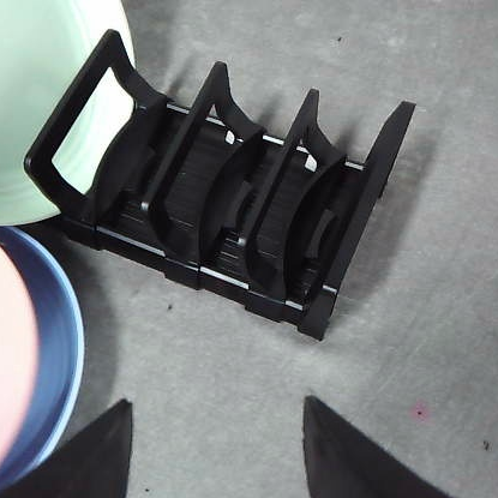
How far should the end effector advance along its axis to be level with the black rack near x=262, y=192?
roughly 7 inches
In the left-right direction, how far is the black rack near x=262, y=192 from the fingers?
right 1 inch
